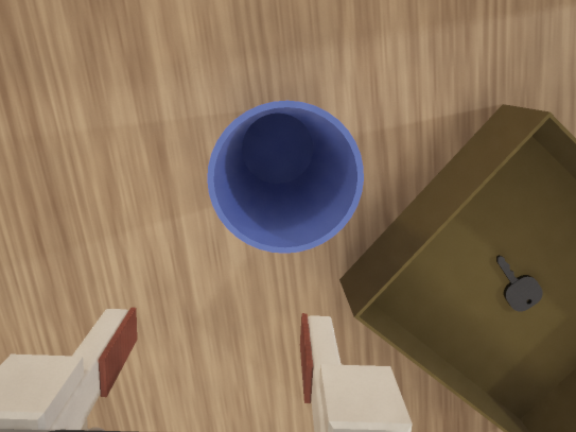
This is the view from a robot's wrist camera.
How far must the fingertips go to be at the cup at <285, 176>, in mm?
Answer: roughly 163 mm
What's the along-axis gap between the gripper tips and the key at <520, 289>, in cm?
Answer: Approximately 17 cm.
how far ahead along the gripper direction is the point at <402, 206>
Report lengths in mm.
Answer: Approximately 169 mm.
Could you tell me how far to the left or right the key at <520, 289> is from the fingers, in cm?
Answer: Should be 19 cm to the right.
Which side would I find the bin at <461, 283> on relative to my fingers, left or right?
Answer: That's right.
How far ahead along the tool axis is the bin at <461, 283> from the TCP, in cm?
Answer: About 17 cm, forward only.
